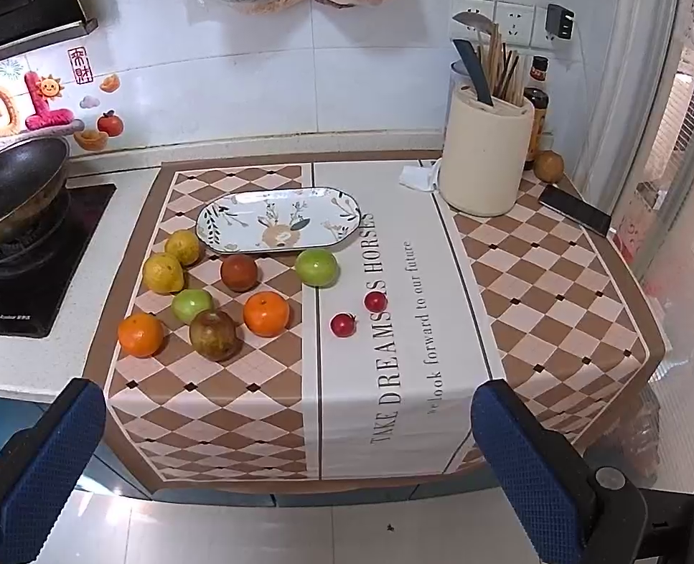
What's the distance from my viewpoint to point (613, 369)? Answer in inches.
It's about 22.9in away.
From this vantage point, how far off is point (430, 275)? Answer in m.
Looks like 0.690m.
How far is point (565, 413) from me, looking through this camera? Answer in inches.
The depth is 25.8in.
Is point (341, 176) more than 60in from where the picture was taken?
No.
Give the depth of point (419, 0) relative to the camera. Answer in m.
0.694m, roughly.
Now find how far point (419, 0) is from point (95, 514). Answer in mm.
1561mm or so.
